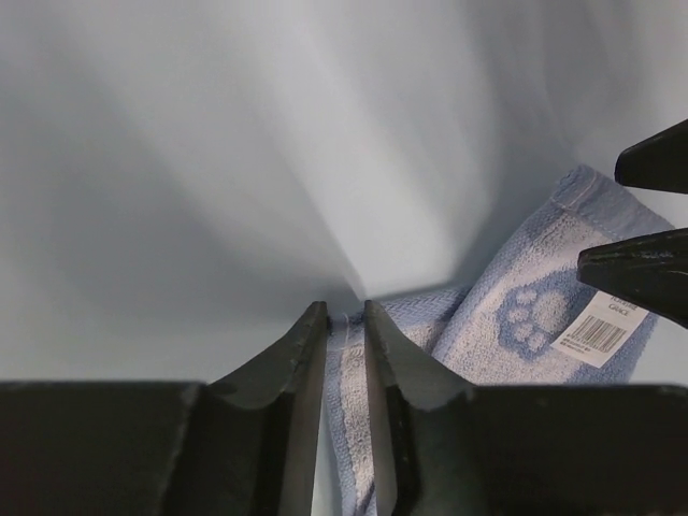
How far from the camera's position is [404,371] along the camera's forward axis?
0.274 ft

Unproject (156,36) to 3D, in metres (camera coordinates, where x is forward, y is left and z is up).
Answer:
(0.119, 0.053, 0.064)

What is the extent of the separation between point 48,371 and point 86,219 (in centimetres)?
4.9

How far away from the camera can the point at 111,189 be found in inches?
4.85

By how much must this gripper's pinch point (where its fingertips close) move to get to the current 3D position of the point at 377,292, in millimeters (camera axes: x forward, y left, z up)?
(9, -15, 4)

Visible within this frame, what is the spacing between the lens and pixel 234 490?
0.137 ft

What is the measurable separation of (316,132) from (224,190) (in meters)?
0.036

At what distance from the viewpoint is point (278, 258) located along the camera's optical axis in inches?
5.64

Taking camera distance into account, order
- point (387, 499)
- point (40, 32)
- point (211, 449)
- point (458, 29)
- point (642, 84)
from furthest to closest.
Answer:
point (642, 84) → point (458, 29) → point (40, 32) → point (387, 499) → point (211, 449)

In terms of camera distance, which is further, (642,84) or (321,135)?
(642,84)

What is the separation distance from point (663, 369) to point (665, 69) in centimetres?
15.2

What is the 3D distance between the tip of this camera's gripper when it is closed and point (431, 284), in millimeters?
41

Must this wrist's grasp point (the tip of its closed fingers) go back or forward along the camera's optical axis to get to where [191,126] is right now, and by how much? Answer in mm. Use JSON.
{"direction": "back", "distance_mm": 23}

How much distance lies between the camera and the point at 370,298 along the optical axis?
15.8cm

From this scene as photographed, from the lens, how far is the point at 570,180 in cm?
14.3

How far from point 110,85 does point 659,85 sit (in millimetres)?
218

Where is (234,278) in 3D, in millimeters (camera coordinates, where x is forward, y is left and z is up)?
(140, 36, -7)

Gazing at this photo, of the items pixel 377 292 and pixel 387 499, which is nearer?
pixel 387 499

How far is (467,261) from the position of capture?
168 millimetres

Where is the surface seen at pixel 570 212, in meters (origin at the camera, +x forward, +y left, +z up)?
(0.148, -0.082, 0.016)

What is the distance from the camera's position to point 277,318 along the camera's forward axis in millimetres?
147

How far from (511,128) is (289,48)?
0.295ft

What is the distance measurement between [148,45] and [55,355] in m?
0.097

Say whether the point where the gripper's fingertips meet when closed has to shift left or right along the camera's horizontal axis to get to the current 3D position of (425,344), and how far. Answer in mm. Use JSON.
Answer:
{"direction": "right", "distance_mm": 35}

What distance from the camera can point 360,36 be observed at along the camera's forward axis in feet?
0.449

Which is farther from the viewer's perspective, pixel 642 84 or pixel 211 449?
pixel 642 84

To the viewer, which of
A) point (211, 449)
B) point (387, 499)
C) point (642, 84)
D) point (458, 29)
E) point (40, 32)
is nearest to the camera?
point (211, 449)
